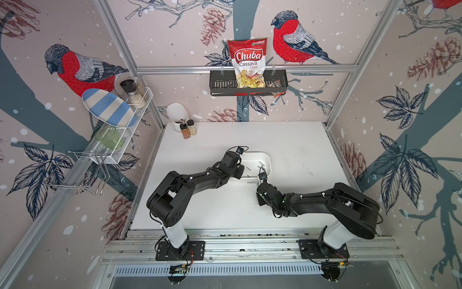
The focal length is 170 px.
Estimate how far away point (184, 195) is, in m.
0.479
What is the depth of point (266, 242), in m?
0.782
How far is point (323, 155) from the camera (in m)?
1.070
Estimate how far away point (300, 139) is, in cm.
116.1
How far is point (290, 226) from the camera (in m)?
0.812
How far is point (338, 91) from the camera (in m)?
1.108
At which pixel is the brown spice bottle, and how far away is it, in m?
(186, 134), 1.129 m
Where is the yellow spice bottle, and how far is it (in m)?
(191, 126), 1.122 m
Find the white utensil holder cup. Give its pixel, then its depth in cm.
(177, 112), 112.9 cm
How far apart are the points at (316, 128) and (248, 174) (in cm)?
60.4
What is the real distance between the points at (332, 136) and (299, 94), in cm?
38.8
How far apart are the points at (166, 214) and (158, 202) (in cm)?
3.8
